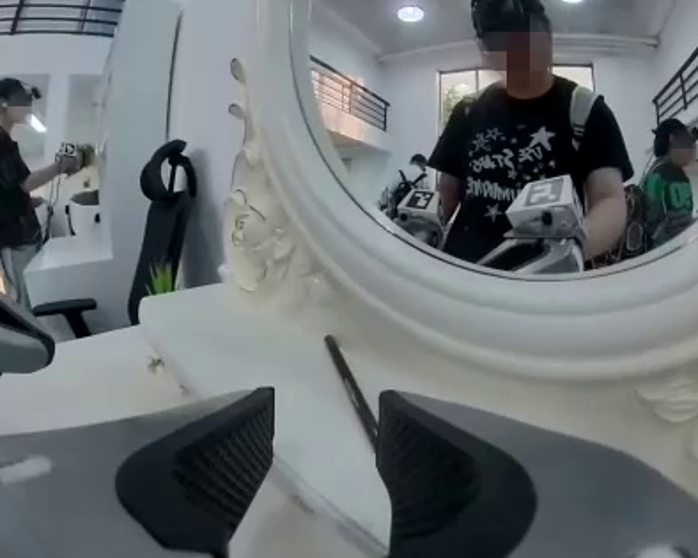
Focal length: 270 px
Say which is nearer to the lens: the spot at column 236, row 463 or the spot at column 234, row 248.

spot at column 236, row 463

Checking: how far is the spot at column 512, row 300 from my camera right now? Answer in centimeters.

13.7

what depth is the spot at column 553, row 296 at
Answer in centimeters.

12.5

